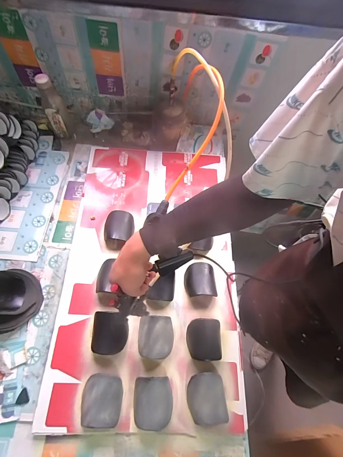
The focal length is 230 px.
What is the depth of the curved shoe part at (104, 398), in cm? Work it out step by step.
Edge pixels: (101, 373), (101, 429)
Actual size ≈ 12.2 cm
Size in pixels = 429 - 373 = 56 px
Depth = focal length × actual size / size in pixels = 230 × 12.2 / 56 = 50.1 cm
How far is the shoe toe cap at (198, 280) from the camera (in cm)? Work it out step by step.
Edge pixels: (200, 261), (200, 296)
Actual size ≈ 9.2 cm
Size in pixels = 296 - 261 = 35 px
Depth = focal length × actual size / size in pixels = 230 × 9.2 / 35 = 60.5 cm
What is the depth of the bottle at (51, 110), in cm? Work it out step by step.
Edge pixels: (39, 73), (68, 138)
Actual size ≈ 23.2 cm
Size in pixels = √((68 - 39)² + (138 - 73)²) = 71 px
Depth = focal length × actual size / size in pixels = 230 × 23.2 / 71 = 75.2 cm
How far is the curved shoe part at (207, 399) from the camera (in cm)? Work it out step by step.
Edge pixels: (207, 372), (207, 426)
Actual size ≈ 12.1 cm
Size in pixels = 426 - 372 = 54 px
Depth = focal length × actual size / size in pixels = 230 × 12.1 / 54 = 51.5 cm
